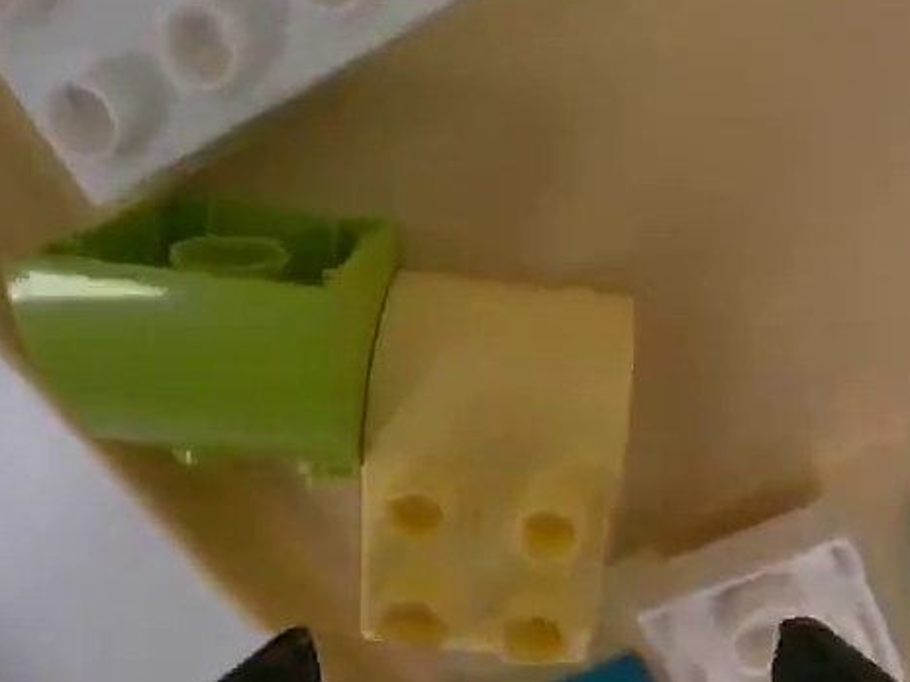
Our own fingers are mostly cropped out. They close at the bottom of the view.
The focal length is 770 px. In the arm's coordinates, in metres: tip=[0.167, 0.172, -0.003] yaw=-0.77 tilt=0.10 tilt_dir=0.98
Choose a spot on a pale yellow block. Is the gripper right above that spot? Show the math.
Pale yellow block: pixel (497, 471)
Going straight down, the gripper lands at: (553, 616)
Offset right in the image ~ -0.007 m
Offset up in the image ~ 0.023 m
Image right, in the arm's axes = (cos(yaw), sin(yaw)) = (cos(-0.77), sin(-0.77)) = (0.718, -0.696)
Image up, in the arm's axes = (-sin(yaw), cos(yaw)) = (0.696, 0.718)
Move = offset right * image right + offset up * image up = -0.007 * (0.718, -0.696) + 0.023 * (0.696, 0.718) = (0.011, 0.021) m
Goal = tip + move = (0.167, 0.172) + (0.011, 0.021) = (0.178, 0.193) m
Length of the move = sqrt(0.011**2 + 0.021**2) = 0.024 m
Lined up (within 0.02 m)? 0.024 >= 0.02, so no
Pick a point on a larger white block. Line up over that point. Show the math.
Larger white block: pixel (238, 8)
Going straight down, the gripper lands at: (553, 616)
Offset right in the image ~ -0.035 m
Offset up in the image ~ 0.075 m
Image right, in the arm's axes = (cos(yaw), sin(yaw)) = (cos(-0.77), sin(-0.77)) = (0.718, -0.696)
Image up, in the arm's axes = (-sin(yaw), cos(yaw)) = (0.696, 0.718)
Move = offset right * image right + offset up * image up = -0.035 * (0.718, -0.696) + 0.075 * (0.696, 0.718) = (0.027, 0.078) m
Goal = tip + move = (0.167, 0.172) + (0.027, 0.078) = (0.194, 0.250) m
Length of the move = sqrt(0.027**2 + 0.078**2) = 0.083 m
Lined up before moving (within 0.02 m)? 0.083 >= 0.02, so no
